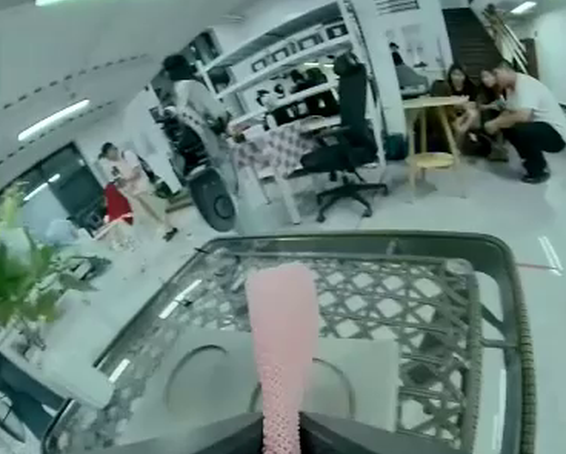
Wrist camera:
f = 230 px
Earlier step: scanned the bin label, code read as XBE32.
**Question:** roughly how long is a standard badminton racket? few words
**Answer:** about 67 cm

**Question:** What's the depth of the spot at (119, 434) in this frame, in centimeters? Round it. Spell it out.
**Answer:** twenty centimetres

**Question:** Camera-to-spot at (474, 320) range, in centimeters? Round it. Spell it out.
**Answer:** nineteen centimetres

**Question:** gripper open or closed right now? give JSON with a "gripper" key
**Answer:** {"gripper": "closed"}

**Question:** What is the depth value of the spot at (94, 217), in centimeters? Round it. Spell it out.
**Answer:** four hundred forty-five centimetres

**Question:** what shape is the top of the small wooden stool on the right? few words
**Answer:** round

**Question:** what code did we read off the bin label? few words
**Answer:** XBE32

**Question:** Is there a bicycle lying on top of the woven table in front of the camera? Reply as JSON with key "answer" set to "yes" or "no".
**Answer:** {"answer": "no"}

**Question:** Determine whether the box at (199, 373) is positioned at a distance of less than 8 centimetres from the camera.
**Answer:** no

